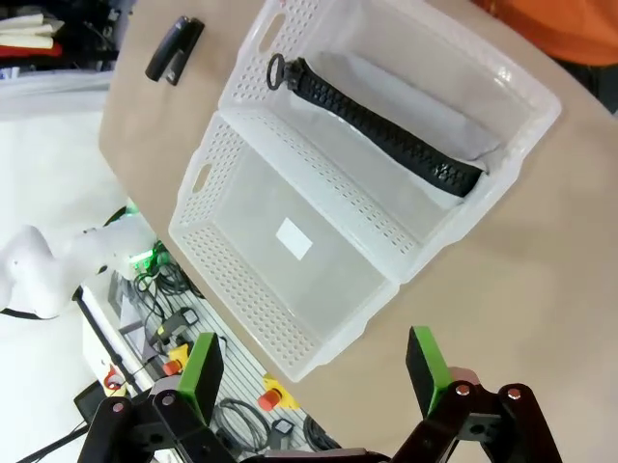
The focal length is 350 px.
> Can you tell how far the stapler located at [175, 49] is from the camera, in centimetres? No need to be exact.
Roughly 46 centimeters
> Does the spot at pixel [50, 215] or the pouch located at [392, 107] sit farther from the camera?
The spot at pixel [50, 215]
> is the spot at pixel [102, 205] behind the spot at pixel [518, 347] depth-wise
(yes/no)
Yes
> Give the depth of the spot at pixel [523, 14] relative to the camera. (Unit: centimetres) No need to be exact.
Roughly 24 centimeters
